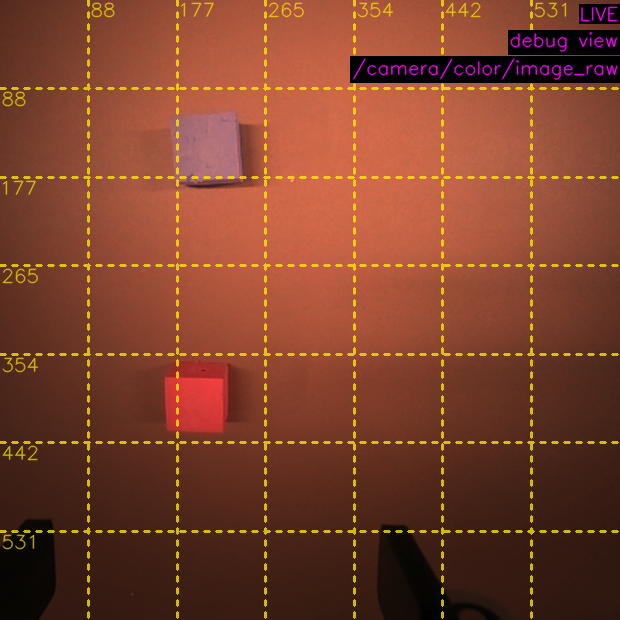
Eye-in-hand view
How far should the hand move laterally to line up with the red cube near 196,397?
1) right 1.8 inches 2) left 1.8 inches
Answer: 2) left 1.8 inches
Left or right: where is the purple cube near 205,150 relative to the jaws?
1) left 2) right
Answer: 1) left
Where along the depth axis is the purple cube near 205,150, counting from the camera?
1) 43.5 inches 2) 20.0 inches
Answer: 2) 20.0 inches
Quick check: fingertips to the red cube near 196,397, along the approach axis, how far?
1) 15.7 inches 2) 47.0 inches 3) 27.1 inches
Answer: 1) 15.7 inches
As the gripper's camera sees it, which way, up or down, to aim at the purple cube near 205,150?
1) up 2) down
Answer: 1) up
